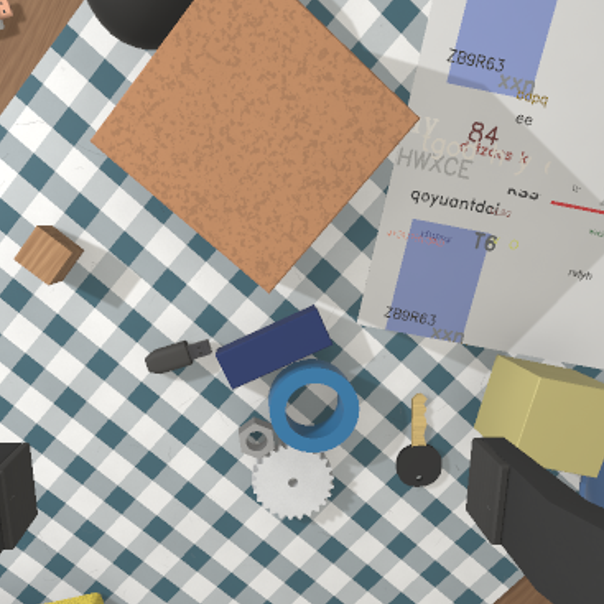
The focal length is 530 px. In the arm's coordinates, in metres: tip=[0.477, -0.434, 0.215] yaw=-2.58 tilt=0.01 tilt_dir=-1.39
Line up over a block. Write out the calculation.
Block: at (274, 346)
Going straight down, the gripper lands at: (247, 334)
Offset right in the image ≈ 0.015 m
Offset up in the image ≈ -0.003 m
Image right, in the arm's axes = (cos(yaw), sin(yaw)) = (cos(-2.58), sin(-2.58)) = (-0.846, -0.533)
Image up, in the arm's axes = (-sin(yaw), cos(yaw)) = (0.533, -0.846)
Move = offset right × image right + offset up × image up = 0.015 × (-0.846, -0.533) + (-0.003) × (0.533, -0.846) = (-0.014, -0.005) m
Goal = tip + move = (0.477, -0.434) + (-0.014, -0.005) = (0.463, -0.439) m
Length of the move = √((-0.014)² + (-0.005)²) = 0.015 m
Lined up already (within 0.02 m)? 0.015 < 0.02, so yes
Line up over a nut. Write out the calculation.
Nut: at (250, 446)
Going straight down, the gripper lands at: (247, 334)
Offset right in the image ≈ 0.001 m
Offset up in the image ≈ -0.066 m
Image right, in the arm's axes = (cos(yaw), sin(yaw)) = (cos(-2.58), sin(-2.58)) = (-0.846, -0.533)
Image up, in the arm's axes = (-sin(yaw), cos(yaw)) = (0.533, -0.846)
Move = offset right × image right + offset up × image up = 0.001 × (-0.846, -0.533) + (-0.066) × (0.533, -0.846) = (-0.036, 0.055) m
Goal = tip + move = (0.477, -0.434) + (-0.036, 0.055) = (0.441, -0.379) m
Length of the move = √((-0.036)² + 0.055²) = 0.066 m
Lined up already (within 0.02 m)? 0.066 ≥ 0.02, so no
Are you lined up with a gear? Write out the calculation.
Gear: at (292, 481)
Going straight down, the gripper lands at: (247, 334)
Offset right in the image ≈ 0.026 m
Offset up in the image ≈ -0.090 m
Image right, in the arm's axes = (cos(yaw), sin(yaw)) = (cos(-2.58), sin(-2.58)) = (-0.846, -0.533)
Image up, in the arm's axes = (-sin(yaw), cos(yaw)) = (0.533, -0.846)
Move = offset right × image right + offset up × image up = 0.026 × (-0.846, -0.533) + (-0.090) × (0.533, -0.846) = (-0.070, 0.062) m
Goal = tip + move = (0.477, -0.434) + (-0.070, 0.062) = (0.407, -0.372) m
Length of the move = √((-0.070)² + 0.062²) = 0.094 m
Lined up (within 0.02 m)? 0.094 ≥ 0.02, so no
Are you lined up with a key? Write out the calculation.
Key: at (418, 451)
Going straight down, the gripper lands at: (247, 334)
Offset right in the image ≈ 0.100 m
Offset up in the image ≈ -0.071 m
Image right, in the arm's axes = (cos(yaw), sin(yaw)) = (cos(-2.58), sin(-2.58)) = (-0.846, -0.533)
Image up, in the arm's axes = (-sin(yaw), cos(yaw)) = (0.533, -0.846)
Move = offset right × image right + offset up × image up = 0.100 × (-0.846, -0.533) + (-0.071) × (0.533, -0.846) = (-0.122, 0.007) m
Goal = tip + move = (0.477, -0.434) + (-0.122, 0.007) = (0.355, -0.427) m
Length of the move = √((-0.122)² + 0.007²) = 0.122 m
Lined up (within 0.02 m)? 0.122 ≥ 0.02, so no
